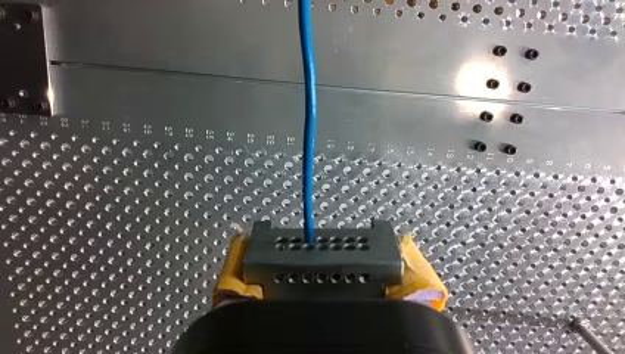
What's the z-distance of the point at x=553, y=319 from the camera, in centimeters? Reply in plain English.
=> The depth is 50.4cm.
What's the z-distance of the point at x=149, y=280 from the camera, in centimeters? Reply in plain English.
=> The depth is 48.6cm.
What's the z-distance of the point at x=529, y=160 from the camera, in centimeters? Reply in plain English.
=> The depth is 44.6cm.
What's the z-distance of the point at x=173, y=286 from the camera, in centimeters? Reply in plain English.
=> The depth is 48.6cm.
